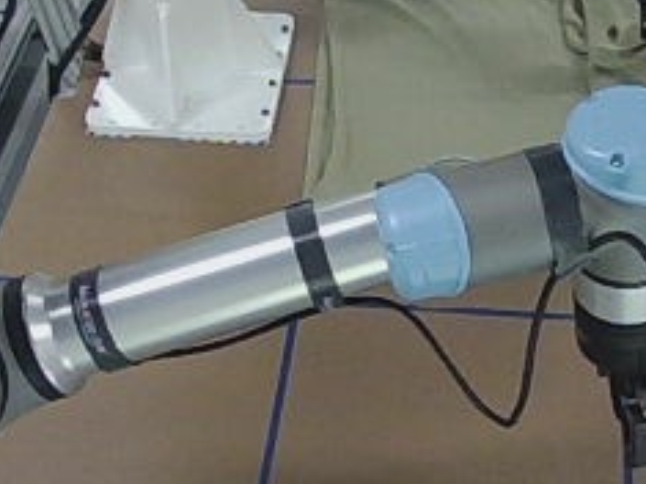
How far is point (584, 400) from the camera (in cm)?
117.7
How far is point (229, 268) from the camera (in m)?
0.722
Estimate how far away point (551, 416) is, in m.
1.160
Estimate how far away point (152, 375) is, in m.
1.191
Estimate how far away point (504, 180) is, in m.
0.602
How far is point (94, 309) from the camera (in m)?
0.721
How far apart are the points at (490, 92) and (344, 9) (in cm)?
28.9
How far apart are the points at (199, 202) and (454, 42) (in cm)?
47.0
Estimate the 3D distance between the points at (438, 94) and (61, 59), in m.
0.536
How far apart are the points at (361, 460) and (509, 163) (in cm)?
58.5
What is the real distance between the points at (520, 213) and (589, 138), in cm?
5.8
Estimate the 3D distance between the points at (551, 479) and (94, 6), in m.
0.925
